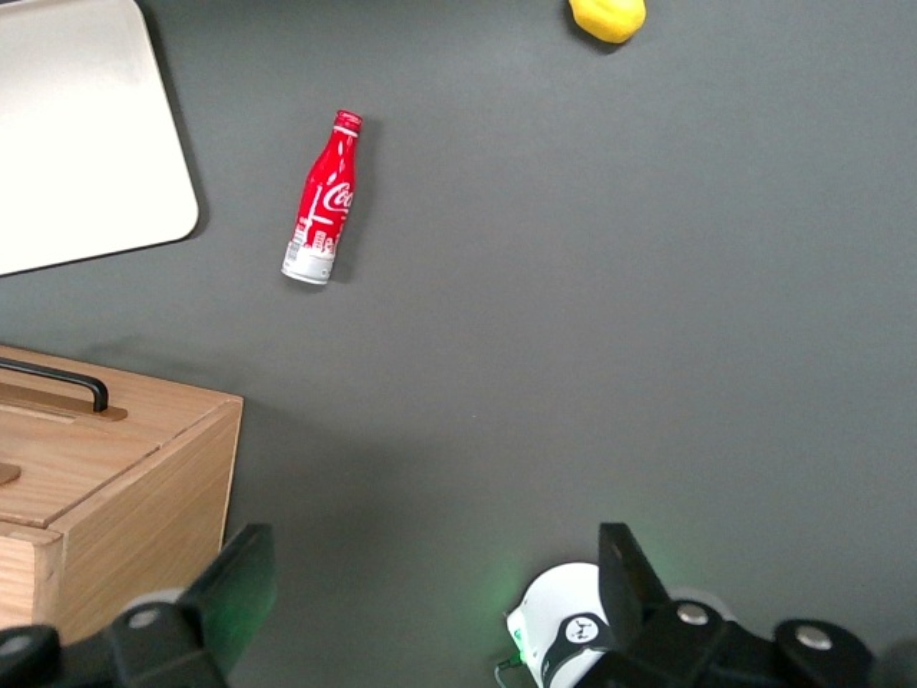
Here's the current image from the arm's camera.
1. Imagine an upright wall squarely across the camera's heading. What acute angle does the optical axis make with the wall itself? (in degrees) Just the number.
11
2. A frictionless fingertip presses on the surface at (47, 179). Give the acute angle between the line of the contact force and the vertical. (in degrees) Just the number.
1
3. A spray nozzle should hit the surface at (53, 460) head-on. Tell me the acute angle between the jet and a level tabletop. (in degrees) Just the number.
2
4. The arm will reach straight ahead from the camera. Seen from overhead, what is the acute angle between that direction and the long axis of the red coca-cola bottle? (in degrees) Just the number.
21
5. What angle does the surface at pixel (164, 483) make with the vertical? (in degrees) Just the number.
3
